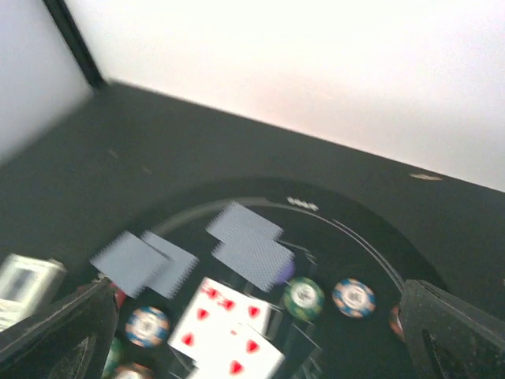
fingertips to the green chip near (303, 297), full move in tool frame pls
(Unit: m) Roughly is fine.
In the gripper frame, the offset from the fingertips to the green chip near (303, 297) is 0.05m right, 0.18m down and 0.18m forward.
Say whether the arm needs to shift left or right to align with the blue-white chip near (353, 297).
The blue-white chip near (353, 297) is positioned to the gripper's right.
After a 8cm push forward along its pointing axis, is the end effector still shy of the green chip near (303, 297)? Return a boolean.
true
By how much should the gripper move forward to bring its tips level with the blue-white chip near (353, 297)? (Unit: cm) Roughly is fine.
Only counting the approach direction, the blue-white chip near (353, 297) is forward of the fingertip plane by 19cm.
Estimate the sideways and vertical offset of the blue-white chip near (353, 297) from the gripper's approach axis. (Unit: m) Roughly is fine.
The sideways and vertical offset from the gripper's axis to the blue-white chip near (353, 297) is 0.11m right and 0.19m down.
